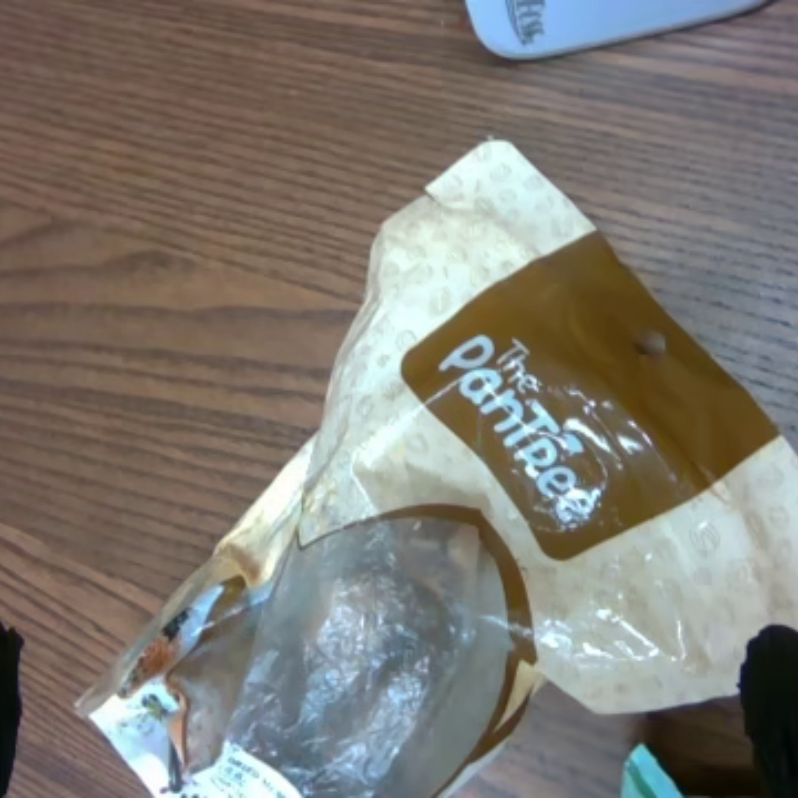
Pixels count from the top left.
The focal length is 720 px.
Q: I need to line up with the snack bag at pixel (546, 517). How far sideways?
[A] left: 3.5 centimetres [B] right: 3.5 centimetres
A: B
Q: From this vantage point, how far off is the snack bag?
[A] 17.3 centimetres [B] 37.4 centimetres
A: A
